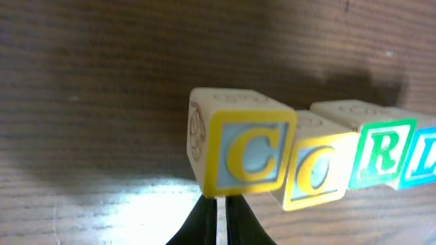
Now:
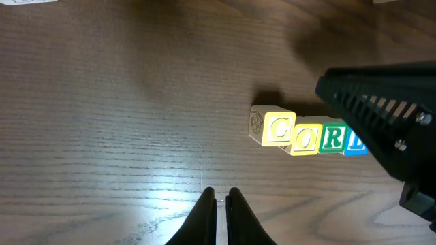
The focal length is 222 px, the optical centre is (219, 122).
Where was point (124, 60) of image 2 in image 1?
out of view
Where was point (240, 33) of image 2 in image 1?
out of view
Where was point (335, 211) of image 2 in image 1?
out of view
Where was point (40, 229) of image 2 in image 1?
out of view
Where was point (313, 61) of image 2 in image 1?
out of view
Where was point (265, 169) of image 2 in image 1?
hidden
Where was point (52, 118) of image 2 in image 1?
out of view
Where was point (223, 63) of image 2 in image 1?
out of view
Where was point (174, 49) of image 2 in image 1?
out of view
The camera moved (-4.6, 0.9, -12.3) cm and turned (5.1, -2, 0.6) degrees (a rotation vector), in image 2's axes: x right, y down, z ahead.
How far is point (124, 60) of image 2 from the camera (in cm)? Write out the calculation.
Match in image 1: out of view, so can't triangulate
Depth ≈ 17.1 cm
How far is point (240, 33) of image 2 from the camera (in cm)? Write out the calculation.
Match in image 1: out of view, so can't triangulate
Depth ≈ 19.0 cm
